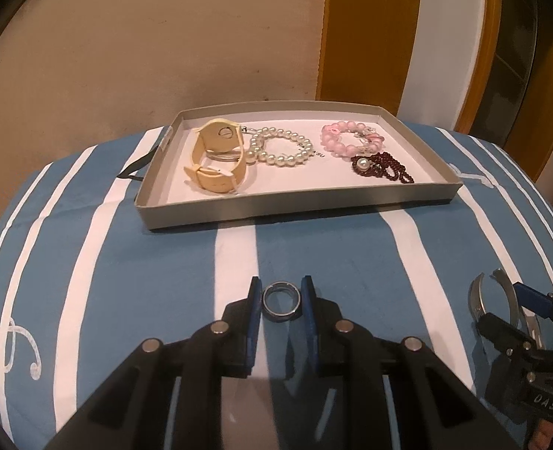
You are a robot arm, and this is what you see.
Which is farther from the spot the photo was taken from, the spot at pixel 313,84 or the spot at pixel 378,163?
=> the spot at pixel 313,84
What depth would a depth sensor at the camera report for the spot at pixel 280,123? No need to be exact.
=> roughly 28 centimeters
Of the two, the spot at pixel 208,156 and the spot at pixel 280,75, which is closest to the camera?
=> the spot at pixel 208,156
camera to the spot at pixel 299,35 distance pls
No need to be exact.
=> roughly 25 centimeters
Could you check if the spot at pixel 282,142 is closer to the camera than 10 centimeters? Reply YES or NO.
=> NO
